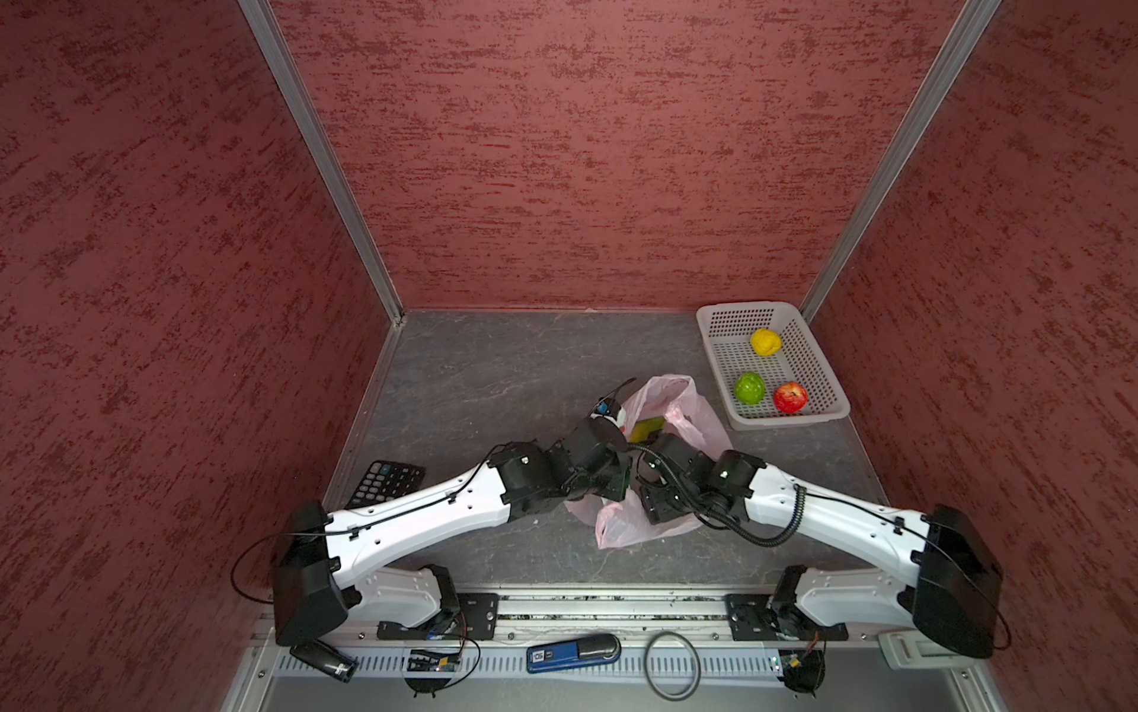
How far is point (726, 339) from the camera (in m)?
1.162
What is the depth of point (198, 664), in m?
0.628
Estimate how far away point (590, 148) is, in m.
0.901
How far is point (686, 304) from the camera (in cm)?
124.7
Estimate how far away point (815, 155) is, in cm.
92.1
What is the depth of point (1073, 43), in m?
0.601
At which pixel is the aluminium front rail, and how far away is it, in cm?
(673, 618), 76.5 cm
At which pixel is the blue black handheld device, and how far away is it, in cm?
(602, 647), 67.6 cm
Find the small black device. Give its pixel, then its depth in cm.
(330, 661), 68.4 cm
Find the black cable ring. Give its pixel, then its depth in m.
(668, 633), 0.736 m
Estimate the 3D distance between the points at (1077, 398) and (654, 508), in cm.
61.0
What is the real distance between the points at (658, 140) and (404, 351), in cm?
81.4
